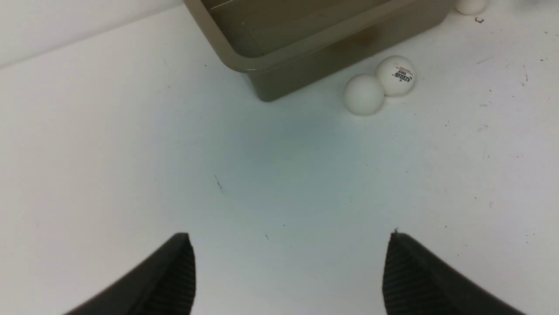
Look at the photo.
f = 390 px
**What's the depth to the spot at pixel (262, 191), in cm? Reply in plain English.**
From the viewpoint of this photo, the spot at pixel (262, 191) is 37 centimetres away.

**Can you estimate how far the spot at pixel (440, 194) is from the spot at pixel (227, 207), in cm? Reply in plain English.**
The vector from the spot at pixel (227, 207) to the spot at pixel (440, 194) has a length of 20 centimetres.

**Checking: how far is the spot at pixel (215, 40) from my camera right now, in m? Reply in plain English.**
Along the camera's viewing axis, the spot at pixel (215, 40) is 0.34 metres out.

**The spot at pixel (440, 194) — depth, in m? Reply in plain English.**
The spot at pixel (440, 194) sits 0.36 metres from the camera.

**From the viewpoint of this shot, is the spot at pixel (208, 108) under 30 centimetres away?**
no

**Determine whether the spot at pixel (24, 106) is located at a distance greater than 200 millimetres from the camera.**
yes

